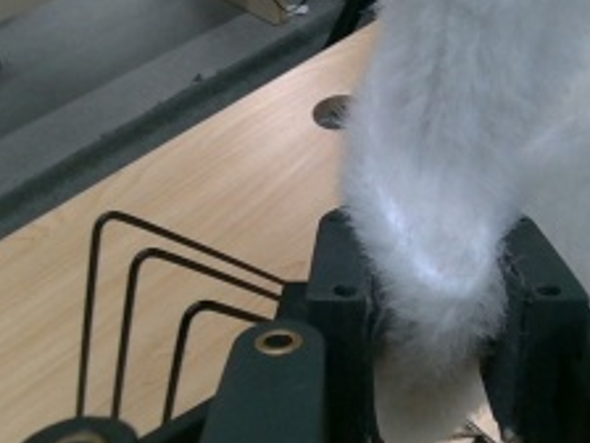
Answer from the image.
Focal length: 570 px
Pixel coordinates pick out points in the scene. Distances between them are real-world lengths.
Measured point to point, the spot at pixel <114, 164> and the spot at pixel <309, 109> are 1019 millimetres apart.
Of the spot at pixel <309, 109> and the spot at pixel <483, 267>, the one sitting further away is the spot at pixel <309, 109>.
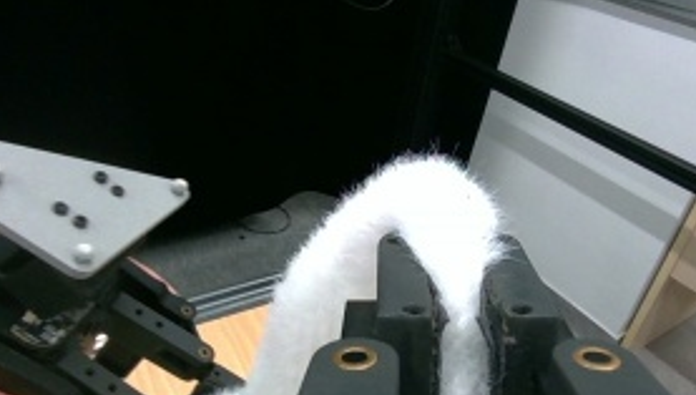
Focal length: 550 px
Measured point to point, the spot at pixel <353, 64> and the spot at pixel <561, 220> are 801 millimetres apart.
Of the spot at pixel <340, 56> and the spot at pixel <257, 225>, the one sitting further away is the spot at pixel <257, 225>.
